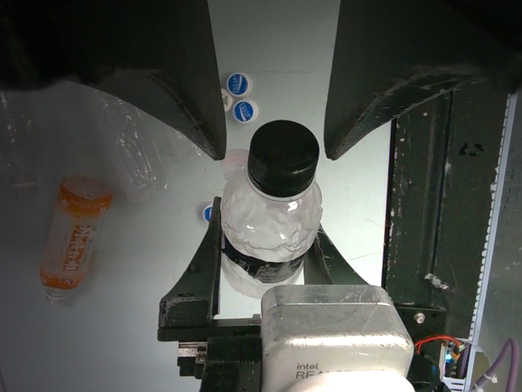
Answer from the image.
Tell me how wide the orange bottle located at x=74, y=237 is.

approx. 6 cm

